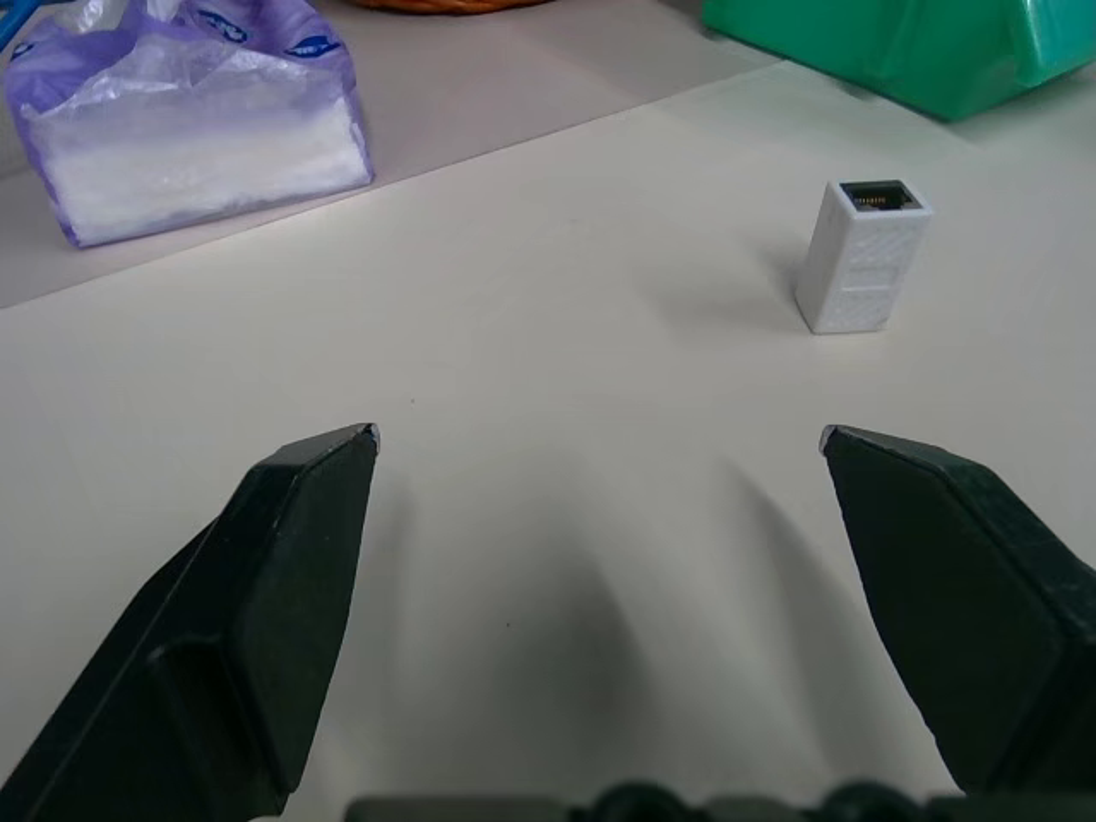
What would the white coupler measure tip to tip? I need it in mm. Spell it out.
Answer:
Thirty-seven millimetres.
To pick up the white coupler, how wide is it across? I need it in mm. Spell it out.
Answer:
Twenty-three millimetres.
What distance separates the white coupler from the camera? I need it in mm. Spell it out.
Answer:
One hundred sixty millimetres.
